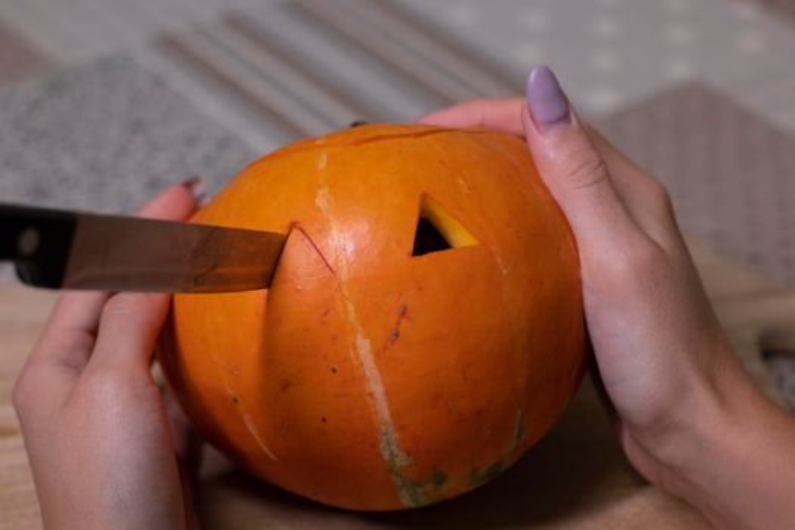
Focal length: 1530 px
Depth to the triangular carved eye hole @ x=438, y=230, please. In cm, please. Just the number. 57.1
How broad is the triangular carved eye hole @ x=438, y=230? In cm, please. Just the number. 2.3
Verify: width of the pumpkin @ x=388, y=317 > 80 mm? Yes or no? Yes
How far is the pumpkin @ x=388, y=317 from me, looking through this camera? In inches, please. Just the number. 21.1
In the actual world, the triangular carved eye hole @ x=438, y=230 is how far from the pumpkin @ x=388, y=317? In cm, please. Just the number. 5.0
